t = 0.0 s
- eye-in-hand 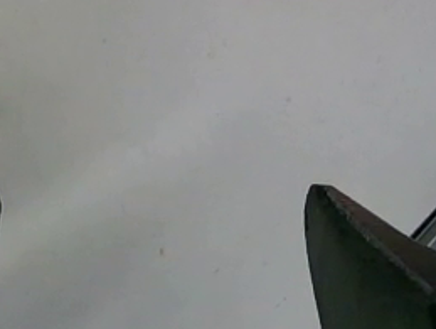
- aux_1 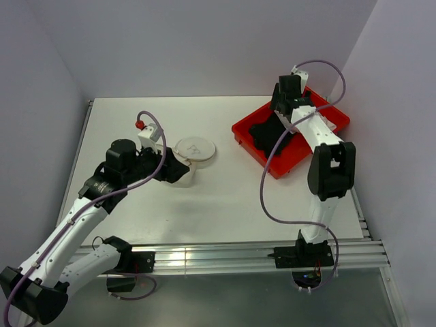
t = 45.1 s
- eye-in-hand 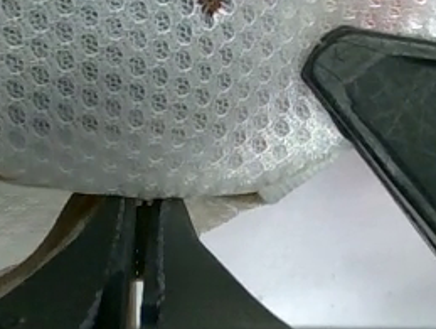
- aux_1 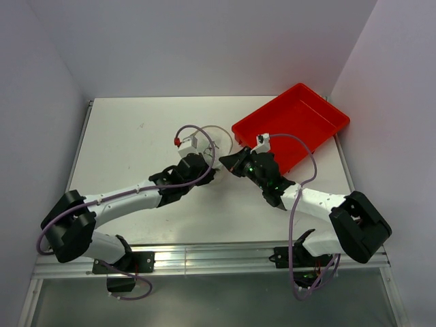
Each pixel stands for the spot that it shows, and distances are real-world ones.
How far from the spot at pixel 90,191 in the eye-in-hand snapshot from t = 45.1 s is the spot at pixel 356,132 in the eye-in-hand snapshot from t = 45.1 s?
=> The distance from the spot at pixel 356,132 in the eye-in-hand snapshot from t = 45.1 s to the spot at pixel 90,191 in the eye-in-hand snapshot from t = 45.1 s is 0.05 m.
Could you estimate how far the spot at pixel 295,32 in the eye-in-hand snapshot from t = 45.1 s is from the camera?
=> The photo places the spot at pixel 295,32 in the eye-in-hand snapshot from t = 45.1 s at a depth of 0.12 m.
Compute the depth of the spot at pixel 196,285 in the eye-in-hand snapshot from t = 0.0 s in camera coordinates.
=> The photo places the spot at pixel 196,285 in the eye-in-hand snapshot from t = 0.0 s at a depth of 0.41 m.
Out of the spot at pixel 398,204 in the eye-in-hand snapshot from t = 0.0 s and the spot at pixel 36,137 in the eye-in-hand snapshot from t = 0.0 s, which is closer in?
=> Depth-wise, of the spot at pixel 398,204 in the eye-in-hand snapshot from t = 0.0 s and the spot at pixel 36,137 in the eye-in-hand snapshot from t = 0.0 s, the nearer is the spot at pixel 36,137 in the eye-in-hand snapshot from t = 0.0 s.
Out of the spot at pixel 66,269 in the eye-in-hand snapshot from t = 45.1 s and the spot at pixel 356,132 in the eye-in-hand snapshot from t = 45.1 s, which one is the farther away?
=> Given the spot at pixel 66,269 in the eye-in-hand snapshot from t = 45.1 s and the spot at pixel 356,132 in the eye-in-hand snapshot from t = 45.1 s, the farther one from the lens is the spot at pixel 356,132 in the eye-in-hand snapshot from t = 45.1 s.
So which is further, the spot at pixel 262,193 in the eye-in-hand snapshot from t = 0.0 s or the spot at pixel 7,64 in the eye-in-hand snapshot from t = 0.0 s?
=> Depth comparison of the spot at pixel 262,193 in the eye-in-hand snapshot from t = 0.0 s and the spot at pixel 7,64 in the eye-in-hand snapshot from t = 0.0 s: the farther is the spot at pixel 262,193 in the eye-in-hand snapshot from t = 0.0 s.
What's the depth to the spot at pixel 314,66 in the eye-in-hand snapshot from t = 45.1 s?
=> The depth of the spot at pixel 314,66 in the eye-in-hand snapshot from t = 45.1 s is 0.13 m.
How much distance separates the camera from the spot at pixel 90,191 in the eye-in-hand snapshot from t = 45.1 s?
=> From the lens, the spot at pixel 90,191 in the eye-in-hand snapshot from t = 45.1 s is about 0.13 m away.
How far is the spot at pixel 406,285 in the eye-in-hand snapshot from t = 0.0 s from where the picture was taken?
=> The z-distance from the camera to the spot at pixel 406,285 in the eye-in-hand snapshot from t = 0.0 s is 0.09 m.
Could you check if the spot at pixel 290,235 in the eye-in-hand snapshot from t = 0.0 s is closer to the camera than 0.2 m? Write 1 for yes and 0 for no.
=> 0
